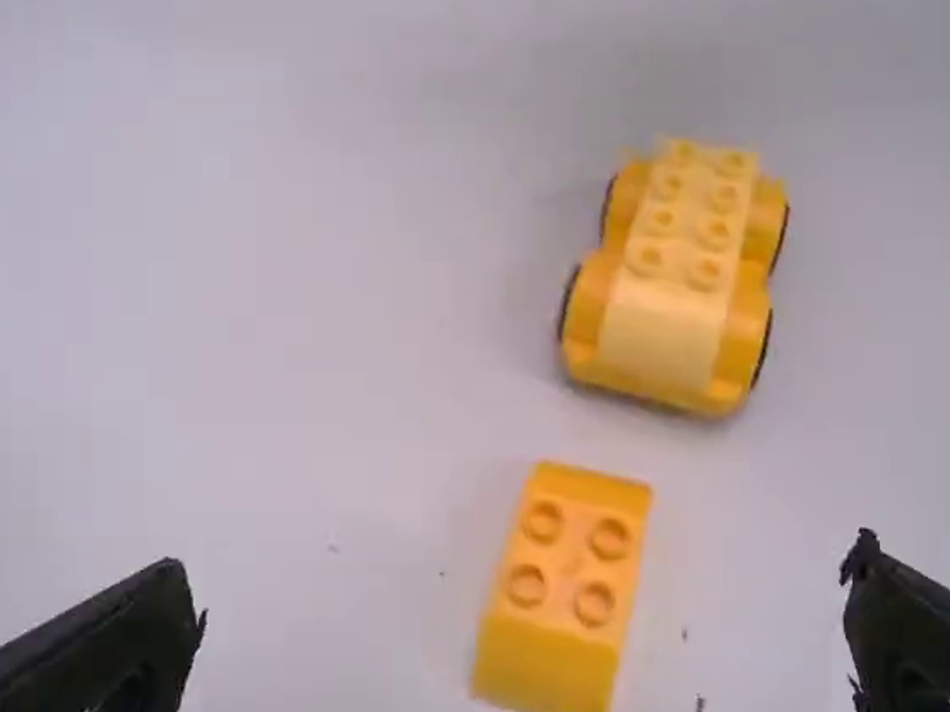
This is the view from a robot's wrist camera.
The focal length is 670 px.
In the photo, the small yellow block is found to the right of the gripper.
